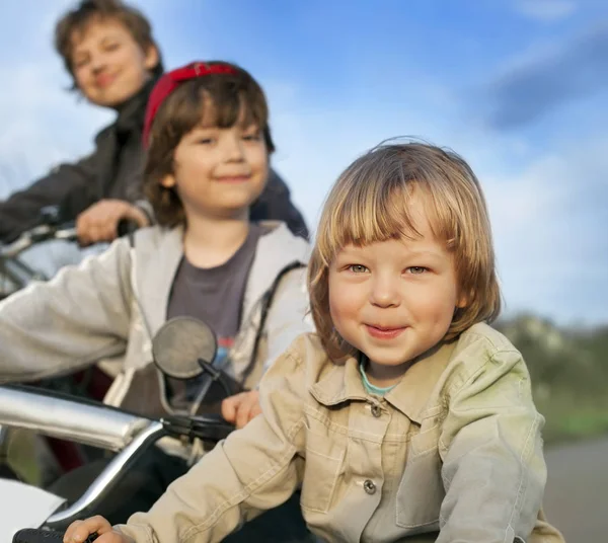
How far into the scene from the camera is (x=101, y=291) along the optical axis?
3145 millimetres

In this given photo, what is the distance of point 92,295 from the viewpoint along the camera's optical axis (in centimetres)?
312

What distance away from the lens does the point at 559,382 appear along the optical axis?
8.53m

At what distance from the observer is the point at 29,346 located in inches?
117

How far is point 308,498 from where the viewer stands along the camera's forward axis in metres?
2.10

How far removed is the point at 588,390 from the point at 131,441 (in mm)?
6892

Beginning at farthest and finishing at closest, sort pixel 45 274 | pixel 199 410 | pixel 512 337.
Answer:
1. pixel 512 337
2. pixel 45 274
3. pixel 199 410

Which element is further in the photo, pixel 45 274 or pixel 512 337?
pixel 512 337

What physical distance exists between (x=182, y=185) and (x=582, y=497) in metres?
3.37

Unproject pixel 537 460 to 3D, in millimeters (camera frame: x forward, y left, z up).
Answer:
(1799, -418, -339)

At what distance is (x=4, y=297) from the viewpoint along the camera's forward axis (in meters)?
3.45

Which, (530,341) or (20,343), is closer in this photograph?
(20,343)

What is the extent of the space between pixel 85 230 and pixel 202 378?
839 mm

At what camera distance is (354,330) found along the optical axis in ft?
6.66

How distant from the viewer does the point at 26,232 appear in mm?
3664

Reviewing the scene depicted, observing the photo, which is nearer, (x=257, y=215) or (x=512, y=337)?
(x=257, y=215)

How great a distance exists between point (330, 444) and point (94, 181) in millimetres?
2436

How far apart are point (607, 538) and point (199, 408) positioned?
264cm

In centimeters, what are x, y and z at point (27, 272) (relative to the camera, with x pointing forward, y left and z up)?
(354, 97, 0)

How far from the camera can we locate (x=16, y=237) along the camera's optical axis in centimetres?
391

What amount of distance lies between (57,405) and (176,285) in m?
0.93

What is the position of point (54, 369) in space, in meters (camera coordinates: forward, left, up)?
(3.05, 0.76, -0.30)

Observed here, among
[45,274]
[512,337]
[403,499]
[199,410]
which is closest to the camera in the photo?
[403,499]
